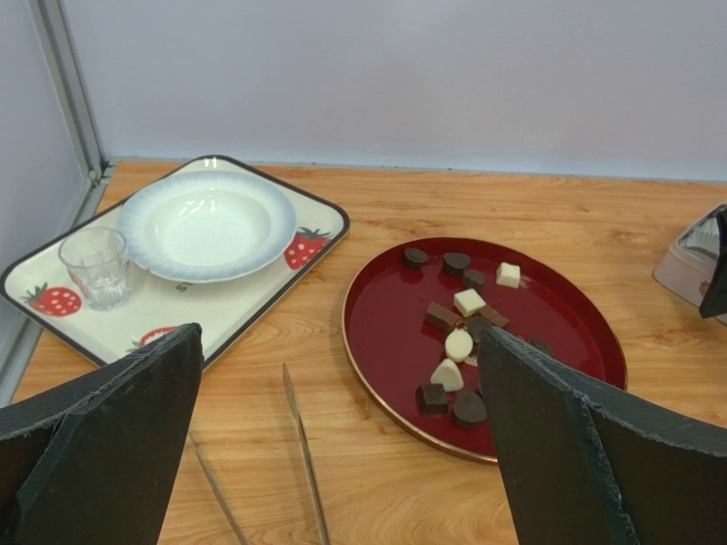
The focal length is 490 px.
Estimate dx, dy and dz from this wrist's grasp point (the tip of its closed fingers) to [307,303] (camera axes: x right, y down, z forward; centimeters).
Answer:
(-5.8, 1.6, 41.4)

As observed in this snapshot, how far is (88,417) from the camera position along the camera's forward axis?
0.081 m

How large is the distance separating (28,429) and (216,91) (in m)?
0.711

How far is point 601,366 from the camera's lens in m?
0.539

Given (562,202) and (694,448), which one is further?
(562,202)

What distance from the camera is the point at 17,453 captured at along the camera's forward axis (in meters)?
0.063

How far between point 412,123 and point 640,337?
43.4cm

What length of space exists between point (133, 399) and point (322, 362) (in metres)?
0.413

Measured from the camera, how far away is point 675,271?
64.6cm

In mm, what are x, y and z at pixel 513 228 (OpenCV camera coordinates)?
(213, -63, 713)

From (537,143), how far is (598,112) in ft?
0.328

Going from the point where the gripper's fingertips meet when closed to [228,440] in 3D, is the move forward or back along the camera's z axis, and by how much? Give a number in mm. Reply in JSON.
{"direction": "forward", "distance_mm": 284}

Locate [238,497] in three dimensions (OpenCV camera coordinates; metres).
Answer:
(-0.103, 0.186, 0.398)

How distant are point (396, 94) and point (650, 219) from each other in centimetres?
43.4

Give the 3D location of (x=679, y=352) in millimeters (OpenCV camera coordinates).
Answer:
(365, 93, 579)

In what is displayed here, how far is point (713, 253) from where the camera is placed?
59.9cm

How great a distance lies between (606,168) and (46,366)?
0.867 meters

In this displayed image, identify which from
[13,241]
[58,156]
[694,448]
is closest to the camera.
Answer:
[694,448]

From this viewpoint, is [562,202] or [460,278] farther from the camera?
[562,202]

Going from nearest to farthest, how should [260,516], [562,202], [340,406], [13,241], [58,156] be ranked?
[260,516], [340,406], [13,241], [58,156], [562,202]

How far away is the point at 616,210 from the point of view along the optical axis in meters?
0.778

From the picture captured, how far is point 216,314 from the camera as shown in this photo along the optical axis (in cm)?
52.6

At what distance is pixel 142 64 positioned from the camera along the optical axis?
664mm

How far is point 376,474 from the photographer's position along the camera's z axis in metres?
0.429

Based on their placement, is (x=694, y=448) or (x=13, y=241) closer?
(x=694, y=448)

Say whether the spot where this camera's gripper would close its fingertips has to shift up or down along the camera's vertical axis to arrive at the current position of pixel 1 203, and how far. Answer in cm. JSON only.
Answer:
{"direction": "up", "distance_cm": 9.7}

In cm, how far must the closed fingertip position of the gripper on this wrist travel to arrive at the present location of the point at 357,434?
33.1
